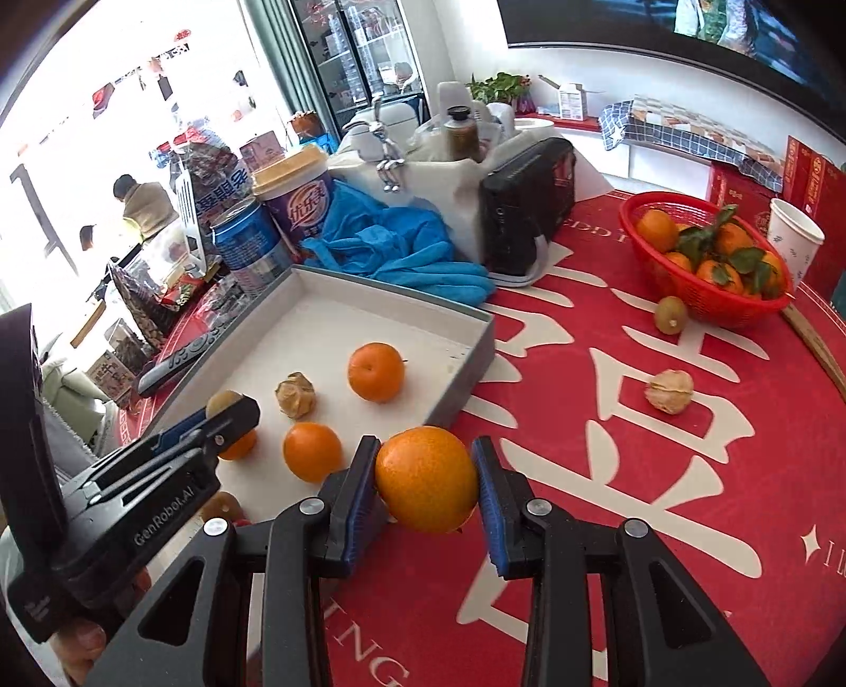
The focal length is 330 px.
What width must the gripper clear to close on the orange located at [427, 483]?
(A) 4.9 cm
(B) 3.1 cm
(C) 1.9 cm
B

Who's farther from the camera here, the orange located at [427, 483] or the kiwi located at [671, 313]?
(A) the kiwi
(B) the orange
A

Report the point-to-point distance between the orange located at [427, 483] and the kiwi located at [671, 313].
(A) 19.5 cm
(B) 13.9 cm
A

